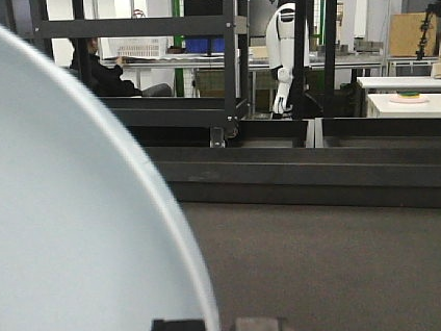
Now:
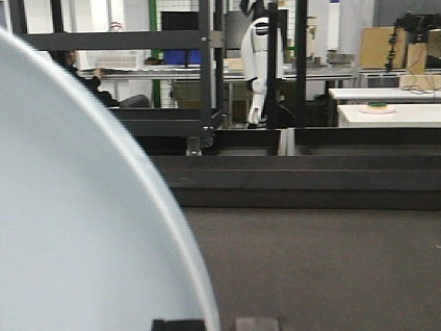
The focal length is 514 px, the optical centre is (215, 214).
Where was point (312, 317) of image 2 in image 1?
[349, 330]
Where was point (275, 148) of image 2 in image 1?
[301, 139]
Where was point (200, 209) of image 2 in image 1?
[225, 206]
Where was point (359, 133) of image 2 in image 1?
[391, 124]
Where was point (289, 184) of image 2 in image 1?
[320, 180]
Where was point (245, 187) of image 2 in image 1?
[273, 182]
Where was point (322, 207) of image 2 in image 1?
[356, 204]
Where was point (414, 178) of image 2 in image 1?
out of view
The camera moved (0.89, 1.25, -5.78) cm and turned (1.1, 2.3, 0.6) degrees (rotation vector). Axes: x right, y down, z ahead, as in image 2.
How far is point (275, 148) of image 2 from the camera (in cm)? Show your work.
Same point in image 1: (301, 139)
Lens distortion: small
With the camera's turn undone = (301, 139) rotated by (-1.1, -2.3, -0.6) degrees = (279, 149)
Shift in x = 279 - 275 = 4 px, too small to triangulate
Depth by eye ≈ 167.5 cm
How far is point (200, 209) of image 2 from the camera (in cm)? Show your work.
Same point in image 1: (225, 206)
Lens distortion: small
With the camera's turn undone = (225, 206) rotated by (-1.1, -2.3, -0.6) degrees = (204, 216)
Shift in y = 216 - 209 = 7 px, too small to triangulate
Depth by eye ≈ 103.2 cm
